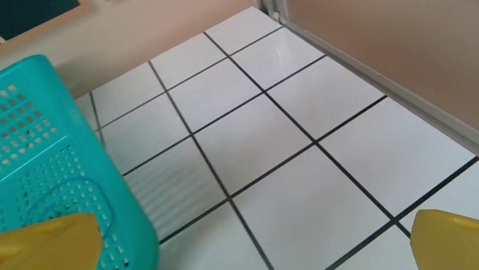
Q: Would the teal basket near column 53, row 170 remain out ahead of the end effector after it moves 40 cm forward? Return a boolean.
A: false
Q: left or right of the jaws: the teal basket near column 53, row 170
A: left
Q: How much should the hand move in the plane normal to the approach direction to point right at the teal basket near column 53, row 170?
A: 23.7 cm to the left, 15.9 cm down
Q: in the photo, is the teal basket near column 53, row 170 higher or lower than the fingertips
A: higher
